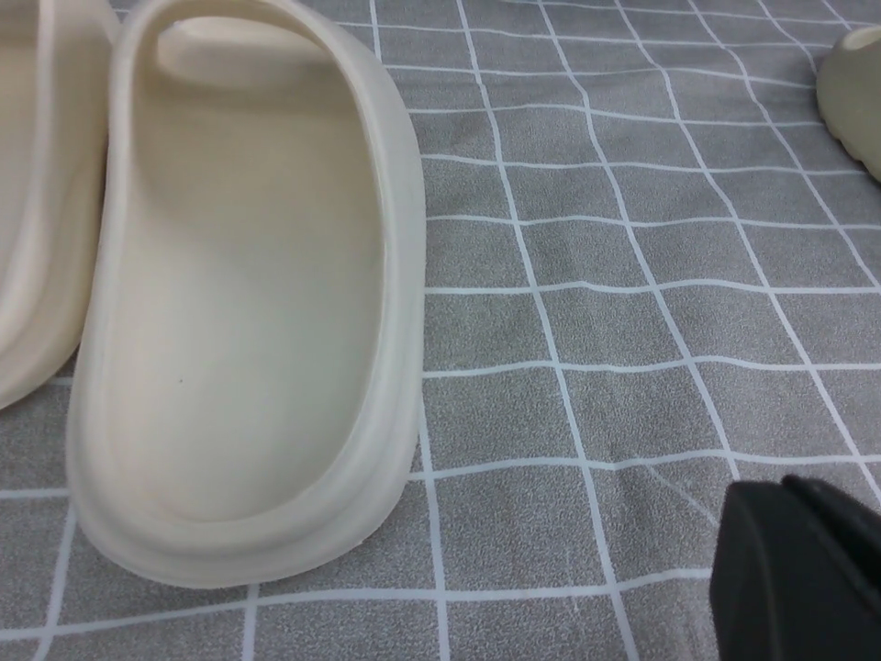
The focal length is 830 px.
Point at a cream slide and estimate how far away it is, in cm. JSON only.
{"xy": [250, 294], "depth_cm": 25.6}
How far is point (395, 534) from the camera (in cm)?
22.3
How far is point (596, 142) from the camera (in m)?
0.379
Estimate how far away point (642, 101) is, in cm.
41.1
